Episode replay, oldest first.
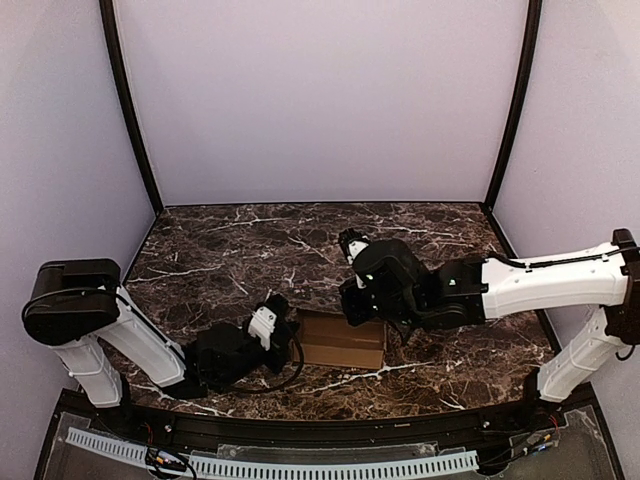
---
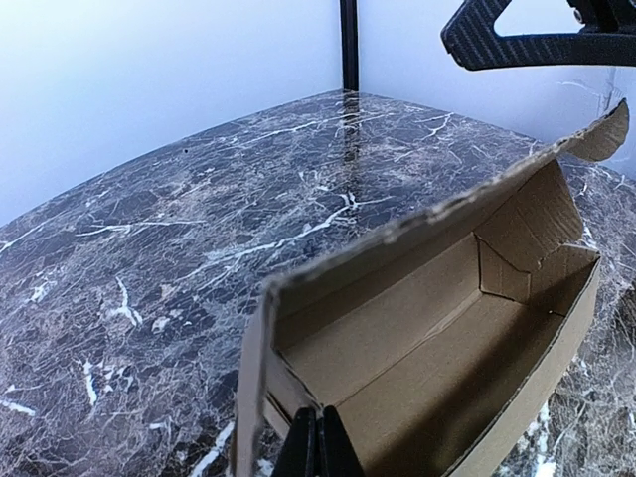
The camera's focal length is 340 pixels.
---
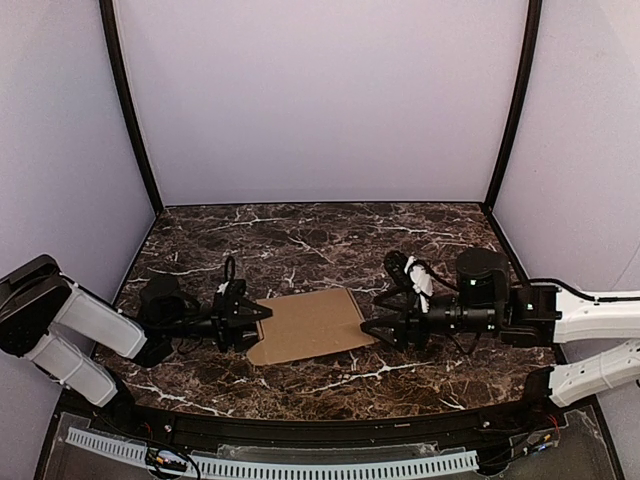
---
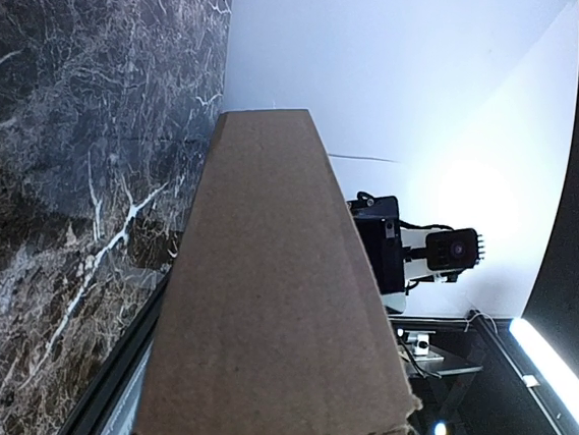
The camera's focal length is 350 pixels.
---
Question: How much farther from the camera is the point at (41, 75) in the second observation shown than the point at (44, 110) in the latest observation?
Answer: 209 millimetres.

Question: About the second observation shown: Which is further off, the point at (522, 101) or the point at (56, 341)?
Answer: The point at (522, 101).

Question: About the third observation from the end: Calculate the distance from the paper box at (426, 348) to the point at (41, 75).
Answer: Roughly 603 millimetres.

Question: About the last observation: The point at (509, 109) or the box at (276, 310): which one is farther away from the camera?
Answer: The point at (509, 109).

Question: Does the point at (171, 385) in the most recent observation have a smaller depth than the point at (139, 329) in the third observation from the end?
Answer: Yes.

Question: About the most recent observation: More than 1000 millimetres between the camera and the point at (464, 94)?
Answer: No.

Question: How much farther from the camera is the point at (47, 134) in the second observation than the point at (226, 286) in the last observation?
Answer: 325 millimetres.

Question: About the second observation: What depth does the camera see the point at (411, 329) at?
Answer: Roughly 199 millimetres.

